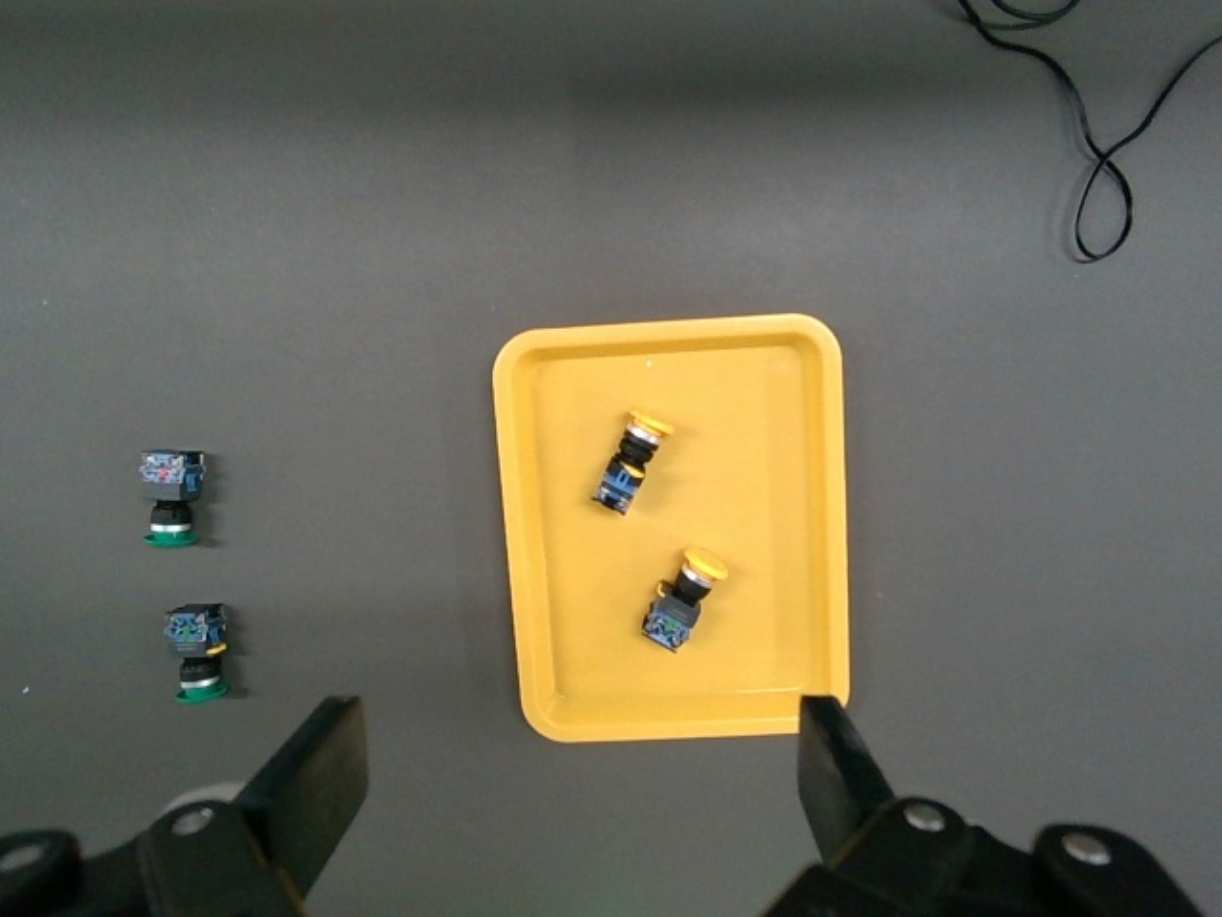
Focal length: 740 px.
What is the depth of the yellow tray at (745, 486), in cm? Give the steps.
Physical span: about 33.1 cm
Edge pixels: (664, 323), (688, 735)
Span in the image = sqrt((688 - 664)^2 + (735 - 323)^2) = 413 px
Distance from the camera = focal length * physical span / span in the image = 740 * 33.1 / 413 = 59.3 cm
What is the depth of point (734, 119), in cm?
56.3
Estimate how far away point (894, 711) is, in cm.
62.2
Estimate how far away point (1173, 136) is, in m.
0.550
